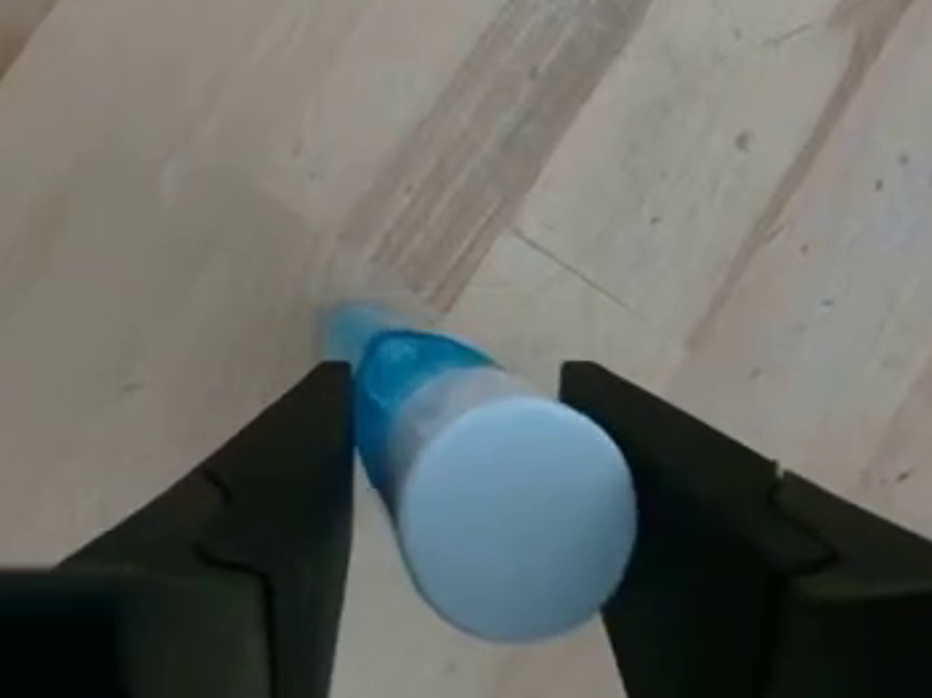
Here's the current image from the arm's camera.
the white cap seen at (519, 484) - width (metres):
0.021
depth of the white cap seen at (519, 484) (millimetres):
76
